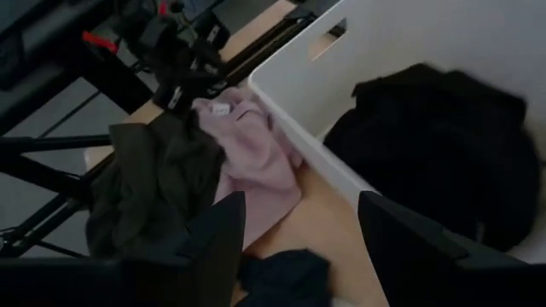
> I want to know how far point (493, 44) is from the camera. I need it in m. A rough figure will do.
It's 0.36 meters away.
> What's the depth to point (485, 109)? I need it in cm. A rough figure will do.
It's about 31 centimeters away.
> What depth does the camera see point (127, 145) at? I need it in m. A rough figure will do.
The depth is 0.52 meters.
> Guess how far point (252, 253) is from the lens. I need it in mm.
Point (252, 253) sits about 493 millimeters away.
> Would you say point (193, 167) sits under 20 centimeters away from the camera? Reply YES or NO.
NO
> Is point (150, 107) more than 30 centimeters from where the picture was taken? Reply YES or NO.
YES
